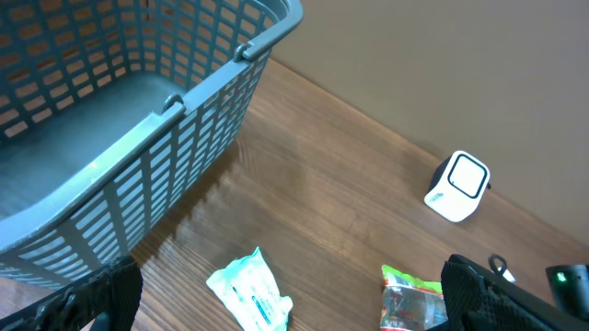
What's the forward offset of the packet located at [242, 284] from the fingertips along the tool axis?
Approximately 0.221 metres.
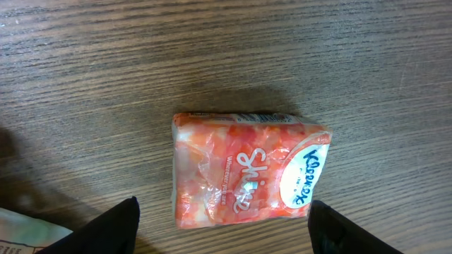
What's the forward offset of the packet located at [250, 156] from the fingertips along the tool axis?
Approximately 0.016 metres.
